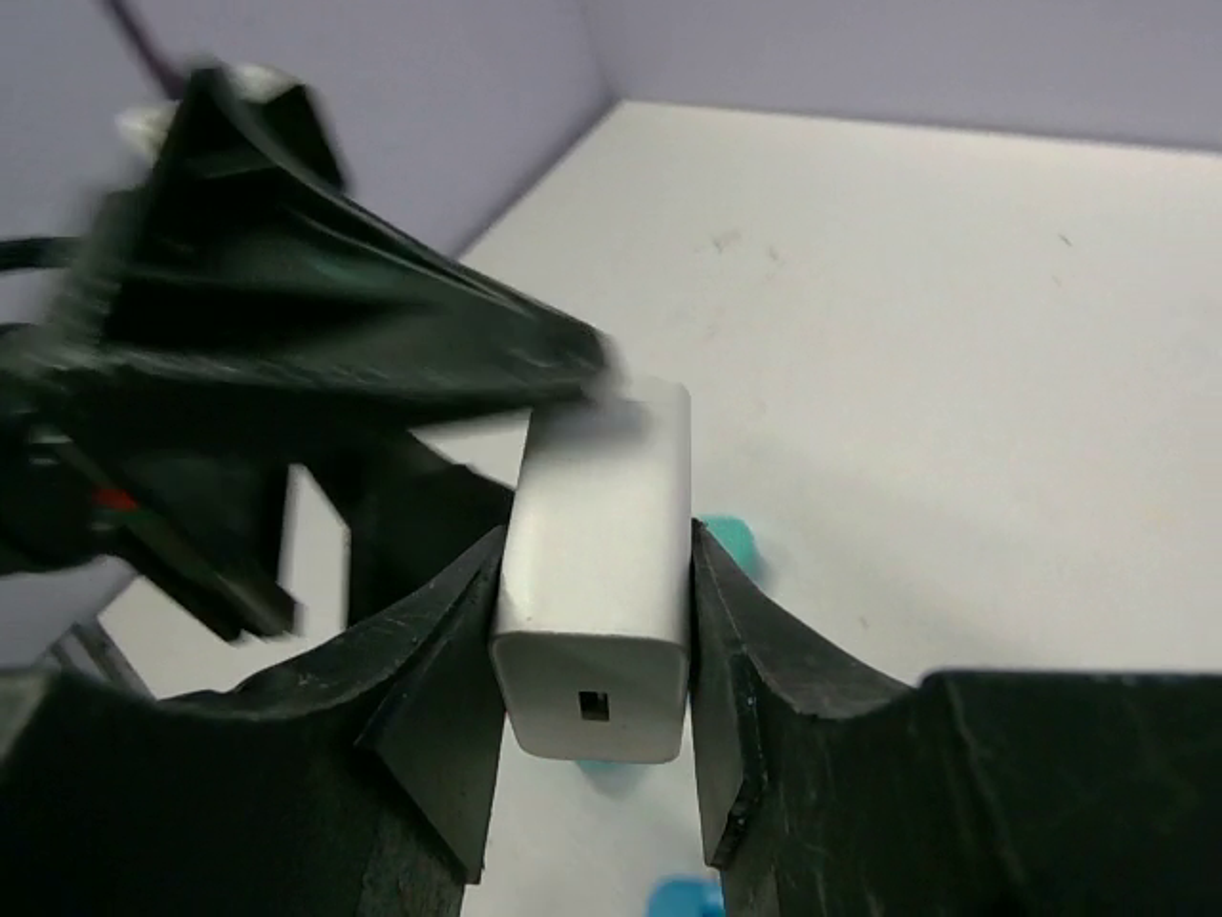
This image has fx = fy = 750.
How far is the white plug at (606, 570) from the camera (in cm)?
11.8
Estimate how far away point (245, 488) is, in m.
0.166
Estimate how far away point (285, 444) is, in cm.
12.6
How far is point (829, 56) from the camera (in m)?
0.616
